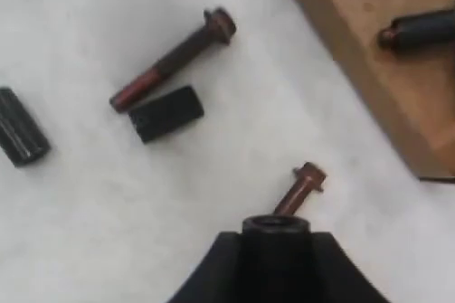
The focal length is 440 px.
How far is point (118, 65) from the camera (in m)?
0.228
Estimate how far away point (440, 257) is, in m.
0.267
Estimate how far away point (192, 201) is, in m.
0.233
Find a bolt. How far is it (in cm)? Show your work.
Location: (219, 28)
Opposite edges: (137, 100), (229, 15)
Size in pixels = sqrt((229 - 137)**2 + (100 - 15)**2) = 125 px
True size ~ 6.4 cm
Depth = focal length * true size / size in pixels = 440 * 6.4 / 125 = 22.5 cm
